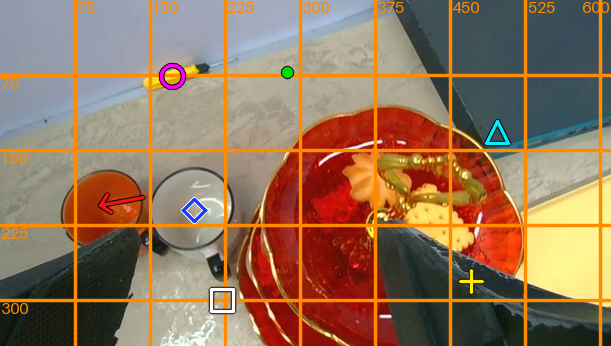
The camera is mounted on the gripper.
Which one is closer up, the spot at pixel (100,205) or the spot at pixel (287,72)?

The spot at pixel (100,205)

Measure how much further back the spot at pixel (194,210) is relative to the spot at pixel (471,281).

40.6 cm

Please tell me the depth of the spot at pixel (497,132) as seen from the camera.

49.9 cm

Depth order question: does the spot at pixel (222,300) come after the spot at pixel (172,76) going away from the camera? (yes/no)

No

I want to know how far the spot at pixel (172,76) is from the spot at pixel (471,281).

56.0 cm

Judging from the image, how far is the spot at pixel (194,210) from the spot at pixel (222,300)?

11.6 cm

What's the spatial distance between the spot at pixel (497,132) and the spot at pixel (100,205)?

48.6 cm

